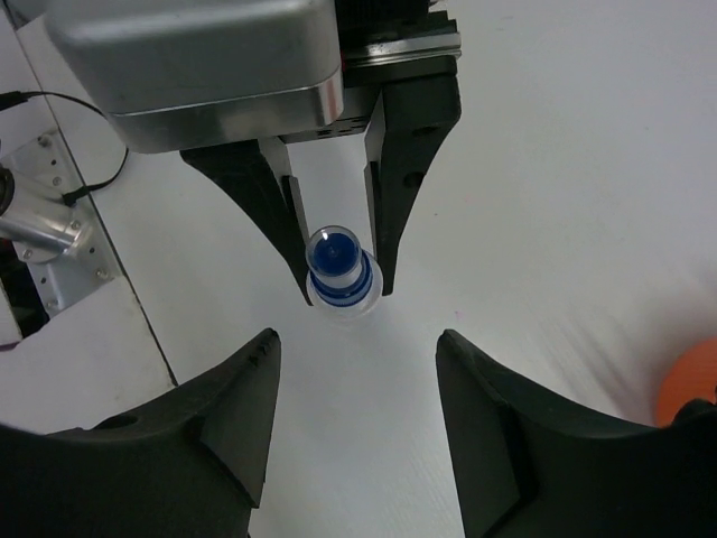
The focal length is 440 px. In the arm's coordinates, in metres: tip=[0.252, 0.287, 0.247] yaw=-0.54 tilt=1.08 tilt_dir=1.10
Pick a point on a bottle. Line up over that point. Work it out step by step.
Bottle: pixel (336, 269)
Going straight down, the gripper lands at: (399, 364)
Offset right in the picture ≈ -0.004 m
Offset up in the picture ≈ 0.020 m
Picture right, in the arm's axes = (cos(yaw), sin(yaw)) = (cos(-0.54), sin(-0.54)) = (0.858, -0.514)
Picture up, in the arm's axes = (-sin(yaw), cos(yaw)) = (0.514, 0.858)
Move = offset right × picture right + offset up × picture up = -0.004 × (0.858, -0.514) + 0.020 × (0.514, 0.858) = (0.007, 0.019) m
Target = tip + move = (0.252, 0.287) + (0.007, 0.019) = (0.259, 0.306) m
Length of the move = √(0.007² + 0.019²) = 0.02025 m
Lined up before the move (within 0.02 m)? 0.02025 ≥ 0.02, so no
